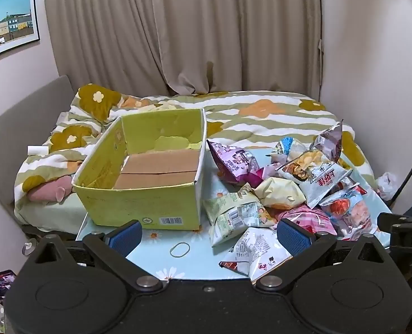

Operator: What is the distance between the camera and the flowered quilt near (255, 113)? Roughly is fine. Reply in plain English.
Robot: Relative to the camera, the flowered quilt near (255, 113) sits at a depth of 1170 mm.
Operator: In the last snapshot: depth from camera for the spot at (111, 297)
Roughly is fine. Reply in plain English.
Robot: The spot at (111, 297) is at a depth of 48 mm.
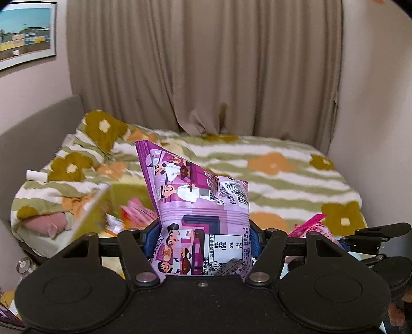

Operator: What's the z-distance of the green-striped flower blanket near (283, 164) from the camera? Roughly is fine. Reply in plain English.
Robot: The green-striped flower blanket near (283, 164) has a depth from the camera of 1032 mm.
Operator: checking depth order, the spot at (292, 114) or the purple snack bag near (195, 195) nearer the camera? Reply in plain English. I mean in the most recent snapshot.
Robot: In the comparison between the spot at (292, 114) and the purple snack bag near (195, 195), the closer to the camera is the purple snack bag near (195, 195).
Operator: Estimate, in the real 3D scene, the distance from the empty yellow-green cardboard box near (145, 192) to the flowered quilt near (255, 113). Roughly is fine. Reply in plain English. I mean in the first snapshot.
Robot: The straight-line distance between the empty yellow-green cardboard box near (145, 192) and the flowered quilt near (255, 113) is 991 mm.
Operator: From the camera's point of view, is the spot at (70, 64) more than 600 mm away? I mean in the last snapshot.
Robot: Yes
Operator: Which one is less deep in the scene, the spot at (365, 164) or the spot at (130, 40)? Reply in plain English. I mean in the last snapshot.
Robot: Measured from the camera, the closer of the spot at (365, 164) and the spot at (130, 40) is the spot at (365, 164).
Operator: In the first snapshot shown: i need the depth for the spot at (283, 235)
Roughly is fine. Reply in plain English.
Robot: The distance from the camera to the spot at (283, 235) is 127 mm.
